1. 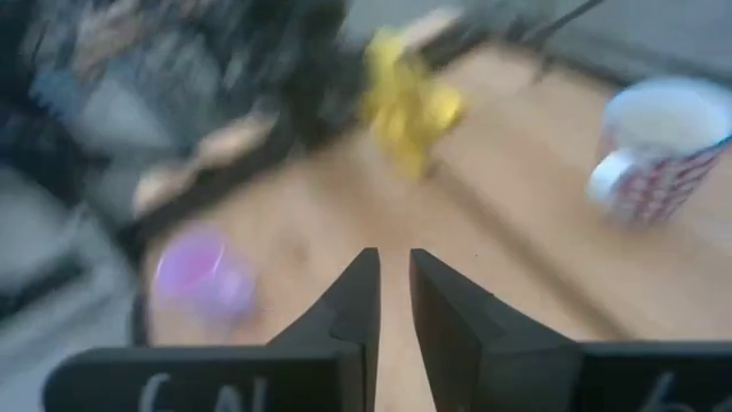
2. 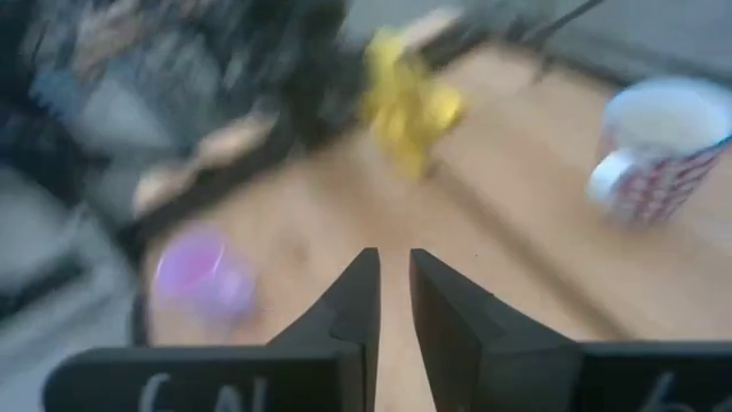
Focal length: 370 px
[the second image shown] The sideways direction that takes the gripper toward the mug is right.
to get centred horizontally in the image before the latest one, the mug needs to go left.
